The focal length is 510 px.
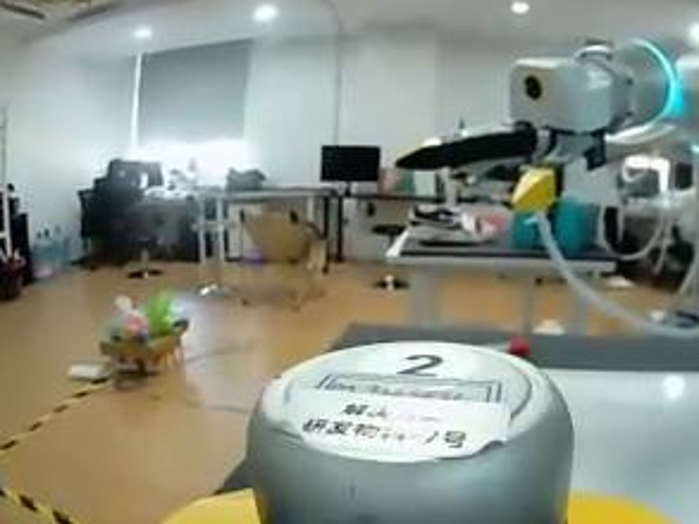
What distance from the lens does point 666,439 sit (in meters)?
0.377

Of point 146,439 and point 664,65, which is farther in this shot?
point 146,439

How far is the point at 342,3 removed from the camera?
4159mm

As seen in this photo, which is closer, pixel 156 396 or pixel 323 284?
pixel 156 396

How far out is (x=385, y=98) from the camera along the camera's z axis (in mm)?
5015

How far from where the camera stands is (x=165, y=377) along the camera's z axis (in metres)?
2.402

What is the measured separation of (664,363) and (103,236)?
5.420 metres

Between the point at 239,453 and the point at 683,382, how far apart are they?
1.612 meters

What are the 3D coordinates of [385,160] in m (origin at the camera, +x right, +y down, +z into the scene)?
(0.353, -1.041, 5.114)

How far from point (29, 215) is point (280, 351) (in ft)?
11.127

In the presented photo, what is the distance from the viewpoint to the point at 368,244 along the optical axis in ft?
16.706

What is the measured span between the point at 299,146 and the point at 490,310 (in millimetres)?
2860

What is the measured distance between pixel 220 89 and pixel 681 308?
482.6cm

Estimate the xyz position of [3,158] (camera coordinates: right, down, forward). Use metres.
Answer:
(-3.261, -0.964, 3.829)

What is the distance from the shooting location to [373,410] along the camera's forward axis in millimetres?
68

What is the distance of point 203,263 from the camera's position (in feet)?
16.559

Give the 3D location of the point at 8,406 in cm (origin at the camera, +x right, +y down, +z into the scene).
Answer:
(-166.8, 65.5, 195.0)

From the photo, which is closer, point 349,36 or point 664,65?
point 664,65

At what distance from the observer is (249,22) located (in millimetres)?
4633

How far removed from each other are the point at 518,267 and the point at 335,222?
3.708 metres

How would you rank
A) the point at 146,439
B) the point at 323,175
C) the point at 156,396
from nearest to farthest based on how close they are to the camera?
the point at 146,439 → the point at 156,396 → the point at 323,175

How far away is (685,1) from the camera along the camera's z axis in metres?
3.005

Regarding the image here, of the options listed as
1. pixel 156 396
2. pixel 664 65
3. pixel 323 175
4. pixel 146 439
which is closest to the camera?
pixel 664 65
